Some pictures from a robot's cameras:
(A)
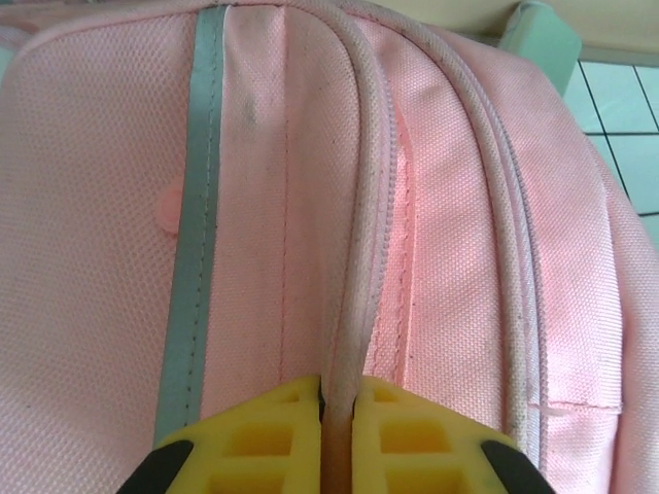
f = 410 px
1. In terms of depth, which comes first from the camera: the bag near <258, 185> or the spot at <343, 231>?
the spot at <343, 231>
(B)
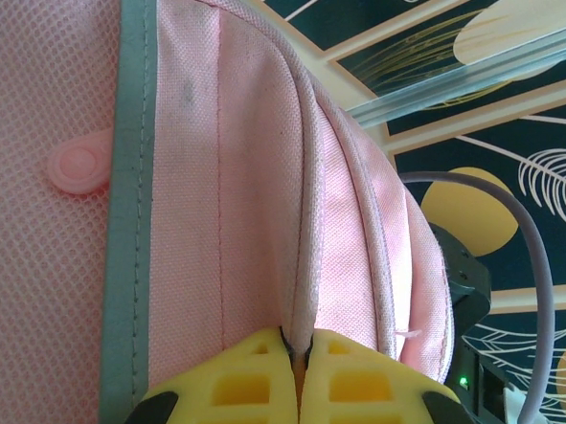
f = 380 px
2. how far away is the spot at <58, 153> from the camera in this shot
3.9 inches
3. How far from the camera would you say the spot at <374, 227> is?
4.8 inches
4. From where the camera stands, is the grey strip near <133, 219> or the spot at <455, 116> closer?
the grey strip near <133, 219>
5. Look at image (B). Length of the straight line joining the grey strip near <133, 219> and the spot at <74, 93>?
1.6 inches
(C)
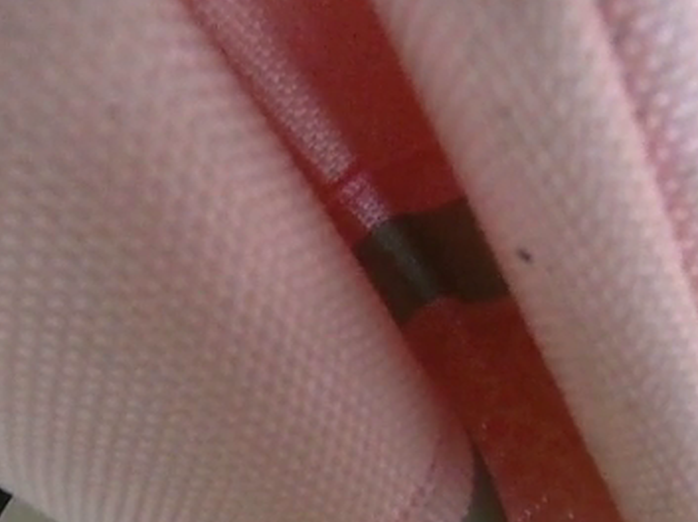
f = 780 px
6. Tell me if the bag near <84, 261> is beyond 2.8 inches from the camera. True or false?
false
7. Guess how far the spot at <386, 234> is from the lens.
2.5 inches
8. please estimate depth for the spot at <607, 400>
2.1 inches
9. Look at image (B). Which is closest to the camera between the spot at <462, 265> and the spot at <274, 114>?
the spot at <274, 114>
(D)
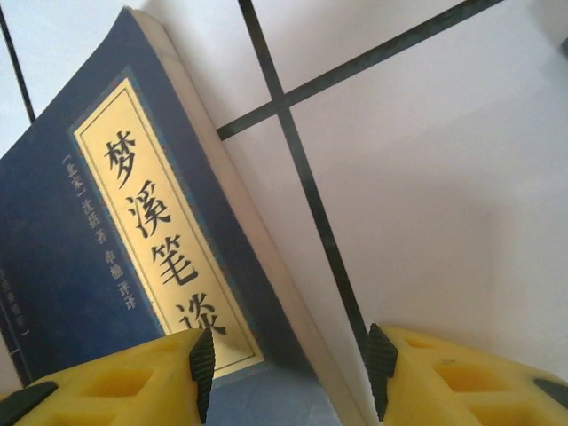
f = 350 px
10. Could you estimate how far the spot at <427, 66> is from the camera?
3.3 inches
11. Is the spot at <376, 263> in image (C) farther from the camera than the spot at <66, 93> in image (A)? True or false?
false
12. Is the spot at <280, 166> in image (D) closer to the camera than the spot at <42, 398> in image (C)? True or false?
false
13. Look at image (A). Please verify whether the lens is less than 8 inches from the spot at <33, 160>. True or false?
true
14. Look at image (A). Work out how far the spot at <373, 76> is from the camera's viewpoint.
4.0 inches
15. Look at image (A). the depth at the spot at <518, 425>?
4.0 inches
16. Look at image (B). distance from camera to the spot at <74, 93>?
4.1 inches
